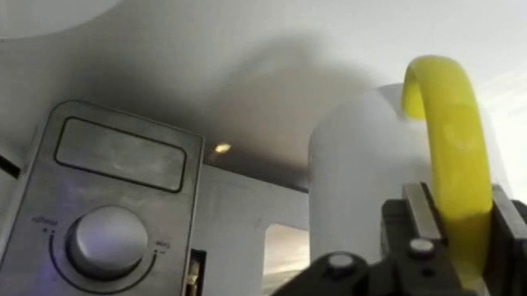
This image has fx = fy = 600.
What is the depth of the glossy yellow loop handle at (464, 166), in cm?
15.8
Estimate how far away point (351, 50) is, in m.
0.292
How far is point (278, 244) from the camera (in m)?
0.374
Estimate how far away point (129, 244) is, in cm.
25.3
